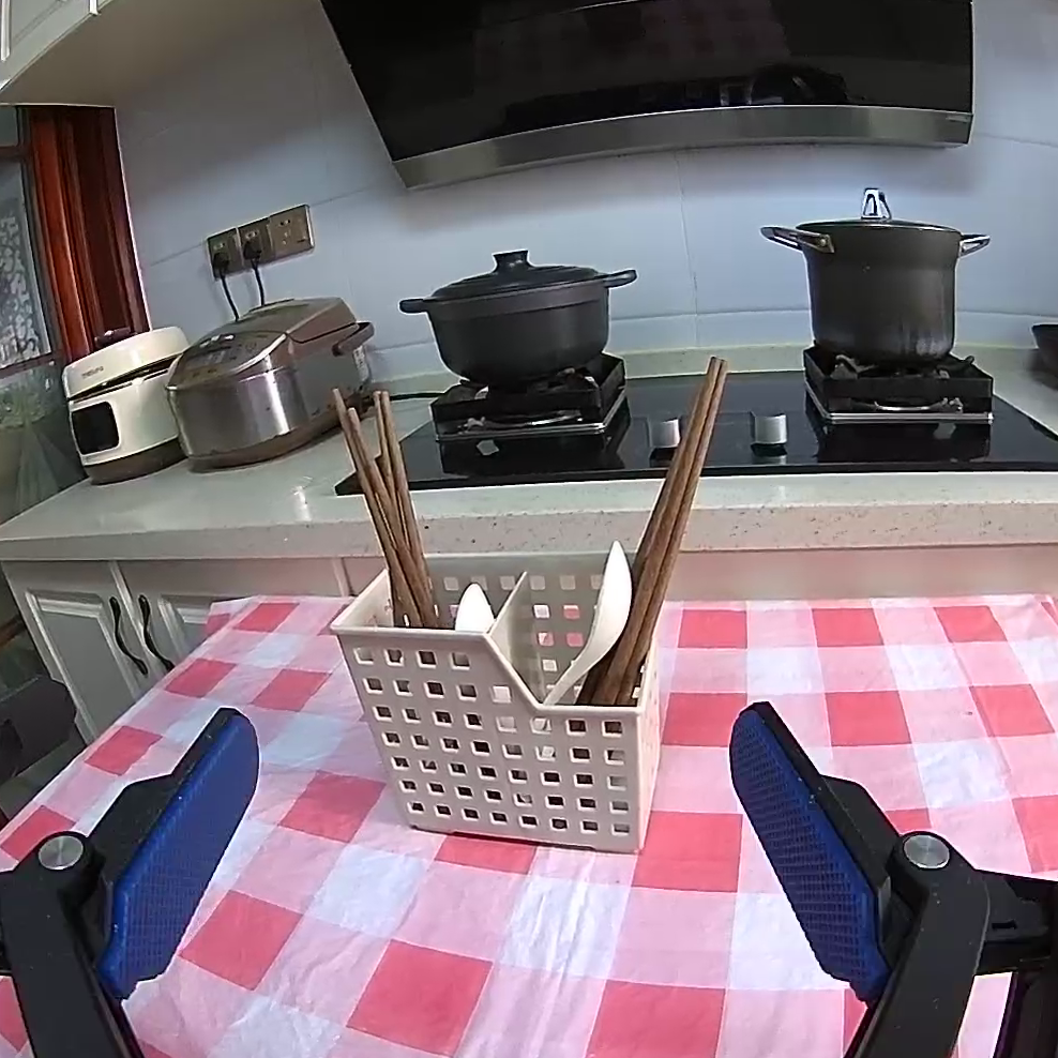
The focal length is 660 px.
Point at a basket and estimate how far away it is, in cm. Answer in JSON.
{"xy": [477, 760], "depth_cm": 32.4}
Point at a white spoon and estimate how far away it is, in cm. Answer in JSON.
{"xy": [613, 595], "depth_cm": 30.3}
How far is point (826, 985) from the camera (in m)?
0.222
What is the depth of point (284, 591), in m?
0.708
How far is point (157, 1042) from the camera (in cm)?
23.2
